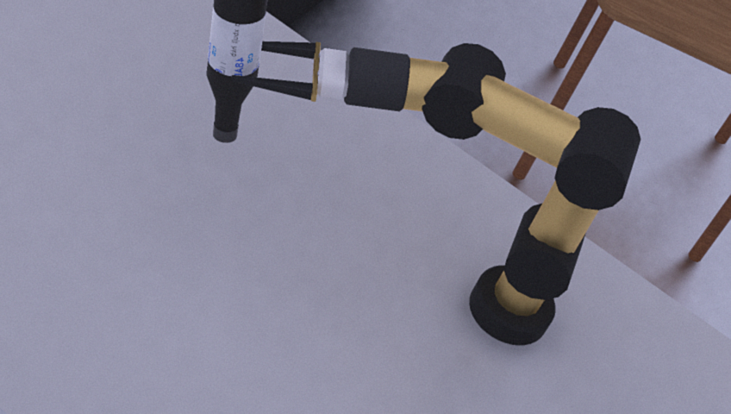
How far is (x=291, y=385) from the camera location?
5.703 feet

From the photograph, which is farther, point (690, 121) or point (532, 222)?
point (690, 121)

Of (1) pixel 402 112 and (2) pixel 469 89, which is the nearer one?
(2) pixel 469 89

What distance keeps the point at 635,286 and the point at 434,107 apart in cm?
41.7

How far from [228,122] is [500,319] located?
40.4cm

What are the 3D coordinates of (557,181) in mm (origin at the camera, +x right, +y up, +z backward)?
(212, 28, -1697)

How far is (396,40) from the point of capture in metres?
3.169

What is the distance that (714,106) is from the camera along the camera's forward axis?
3.355 meters

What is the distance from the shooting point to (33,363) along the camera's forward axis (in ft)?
5.418

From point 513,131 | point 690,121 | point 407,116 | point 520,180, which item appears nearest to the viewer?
point 513,131

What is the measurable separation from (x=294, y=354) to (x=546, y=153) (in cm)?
36.9

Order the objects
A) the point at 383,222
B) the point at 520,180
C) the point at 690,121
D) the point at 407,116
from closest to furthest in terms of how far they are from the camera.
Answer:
1. the point at 383,222
2. the point at 407,116
3. the point at 520,180
4. the point at 690,121

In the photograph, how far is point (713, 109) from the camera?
3.347 m

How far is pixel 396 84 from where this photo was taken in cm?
177.6

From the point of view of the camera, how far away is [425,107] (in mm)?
1796

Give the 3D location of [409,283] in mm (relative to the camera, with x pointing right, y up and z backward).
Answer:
(55, -94, -1896)

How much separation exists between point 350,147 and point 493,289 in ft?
0.941

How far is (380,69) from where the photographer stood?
177.5 centimetres

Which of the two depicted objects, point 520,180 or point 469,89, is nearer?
point 469,89

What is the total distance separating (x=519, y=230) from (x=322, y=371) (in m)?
0.288

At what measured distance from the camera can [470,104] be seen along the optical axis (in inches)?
69.76

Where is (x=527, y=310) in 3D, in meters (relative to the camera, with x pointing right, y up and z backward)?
(0.197, -0.125, -1.862)

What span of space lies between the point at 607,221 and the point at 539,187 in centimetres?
14.8
